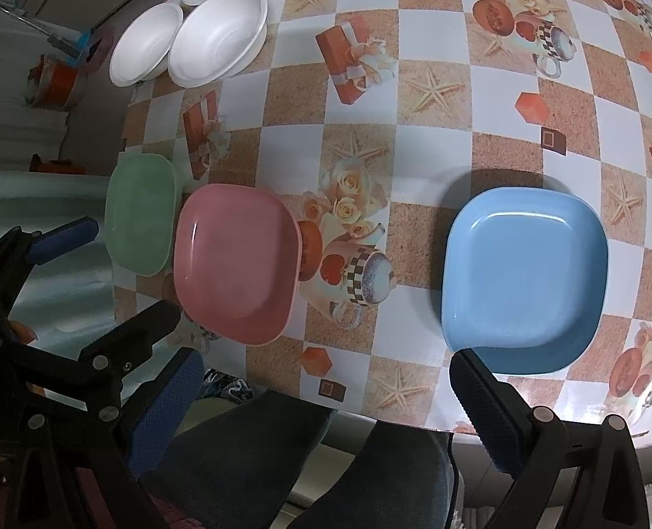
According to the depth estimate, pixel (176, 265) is 25.3 centimeters from the camera.
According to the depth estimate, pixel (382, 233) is 20.2 centimeters from the camera.
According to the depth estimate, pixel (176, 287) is 25.4 centimeters from the camera.
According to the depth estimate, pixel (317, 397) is 23.5 centimeters from the camera.
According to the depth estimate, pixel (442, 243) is 18.7 centimeters from the camera.
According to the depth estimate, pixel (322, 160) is 21.1 centimeters from the camera.
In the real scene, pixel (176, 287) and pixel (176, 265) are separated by 2.1 centimeters, point to point.
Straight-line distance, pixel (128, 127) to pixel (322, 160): 28.1 centimeters.
